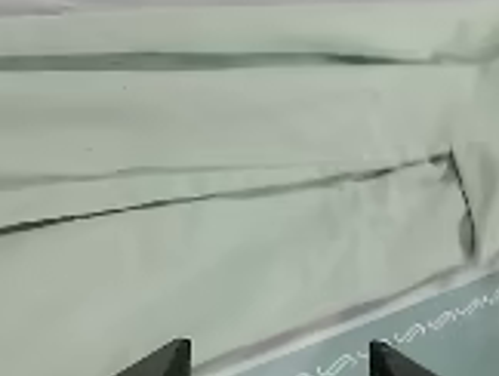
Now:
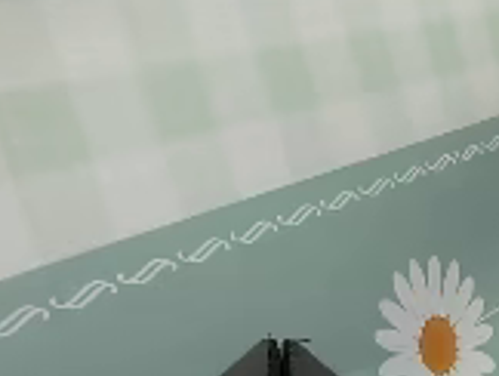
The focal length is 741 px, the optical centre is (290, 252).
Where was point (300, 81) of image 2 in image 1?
[366, 231]
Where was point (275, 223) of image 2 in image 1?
out of view
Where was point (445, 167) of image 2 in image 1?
[470, 314]
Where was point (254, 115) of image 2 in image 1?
[317, 268]
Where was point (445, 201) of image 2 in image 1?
[462, 348]
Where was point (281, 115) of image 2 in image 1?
[342, 267]
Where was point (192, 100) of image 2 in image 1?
[265, 255]
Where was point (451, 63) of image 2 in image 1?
out of view
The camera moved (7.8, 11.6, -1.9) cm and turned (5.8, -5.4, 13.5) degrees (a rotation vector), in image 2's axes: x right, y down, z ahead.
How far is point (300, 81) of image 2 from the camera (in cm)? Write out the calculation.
In image 1: (366, 231)
Lens distortion: small
With the camera's turn undone = (366, 231) rotated by (-5.8, 5.4, -13.5) degrees = (439, 280)
Disparity in y = 280 − 81 = 199 px
Pixels from centre = 280 − 252 = 28 px
Depth = (focal length × move down − pixels from centre × move ahead) ÷ disparity = (741 × 11.6 − 28 × (-1.9)) ÷ 199 = (8595.6 − (-53.2)) ÷ 199 = 8648.8 ÷ 199 = 43.5 cm
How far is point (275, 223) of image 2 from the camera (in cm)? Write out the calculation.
In image 1: out of view, so can't triangulate
Depth by eye ≈ 41.2 cm
